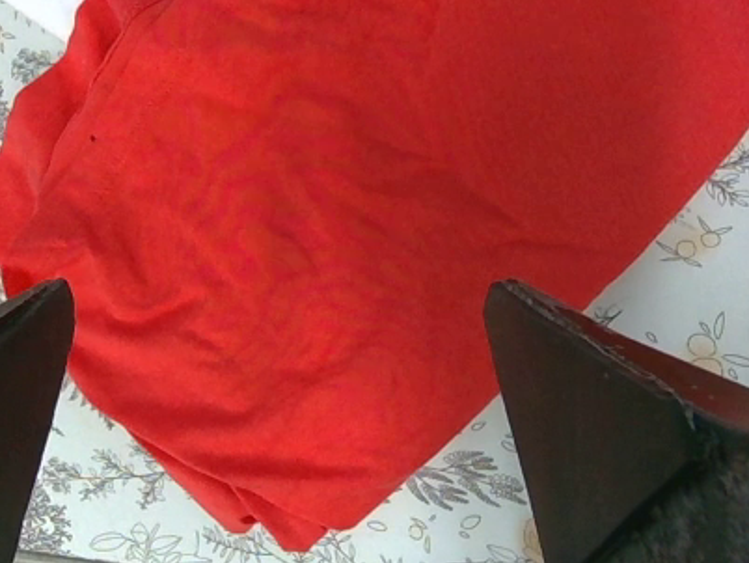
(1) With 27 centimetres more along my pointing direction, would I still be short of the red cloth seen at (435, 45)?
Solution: No
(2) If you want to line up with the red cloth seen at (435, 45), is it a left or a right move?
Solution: Should be right.
